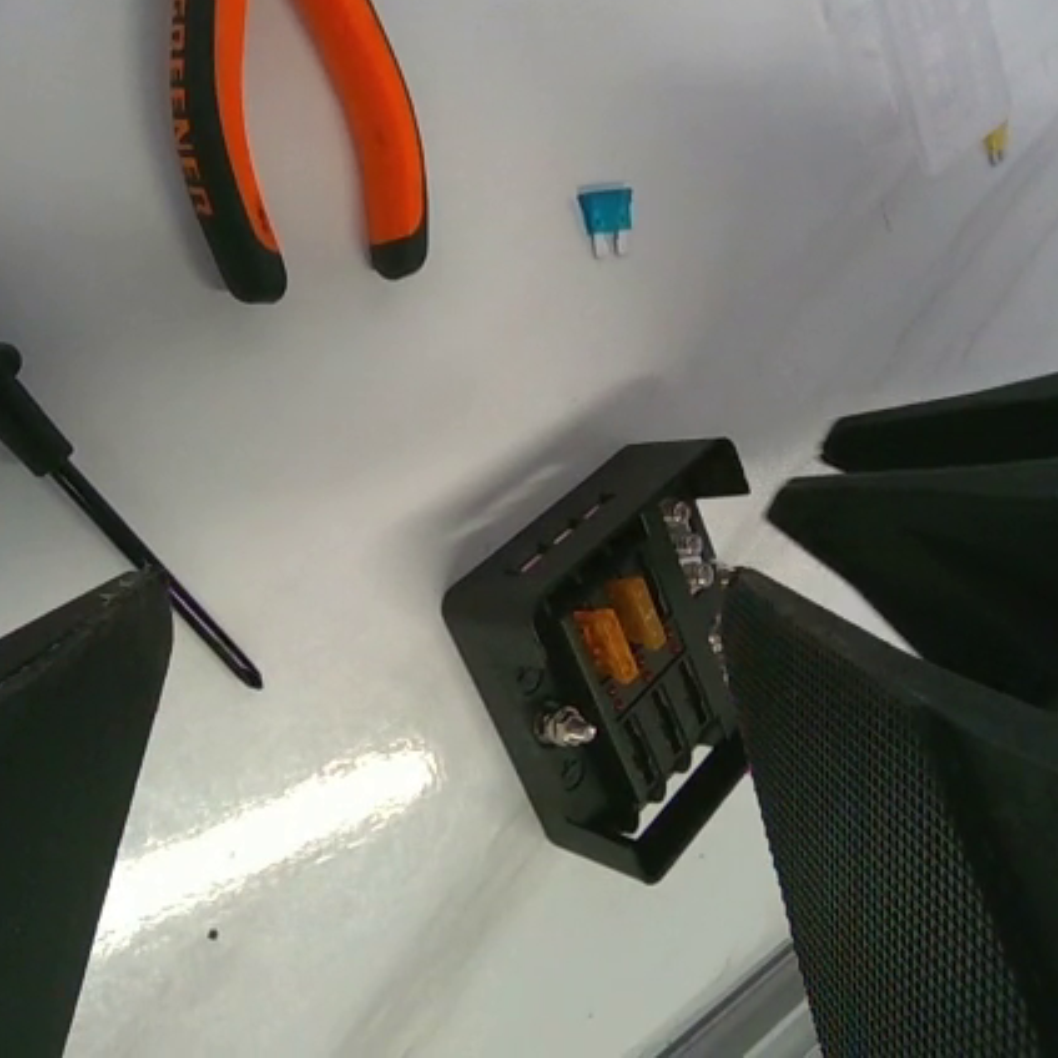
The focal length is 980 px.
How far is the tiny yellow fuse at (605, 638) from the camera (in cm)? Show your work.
True size ≈ 1.9 cm
Edge pixels: (594, 612), (624, 683)
Size in the image = sqrt((624 - 594)^2 + (683 - 612)^2) = 77 px
Depth = focal length * true size / size in the image = 980 * 1.9 / 77 = 24.2 cm
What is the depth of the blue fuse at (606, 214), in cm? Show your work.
True size ≈ 2.0 cm
Edge pixels: (606, 185), (606, 255)
Size in the image = 255 - 185 = 70 px
Depth = focal length * true size / size in the image = 980 * 2.0 / 70 = 28.0 cm
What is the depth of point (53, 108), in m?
0.189
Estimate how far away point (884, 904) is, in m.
0.094
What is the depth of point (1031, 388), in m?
0.244
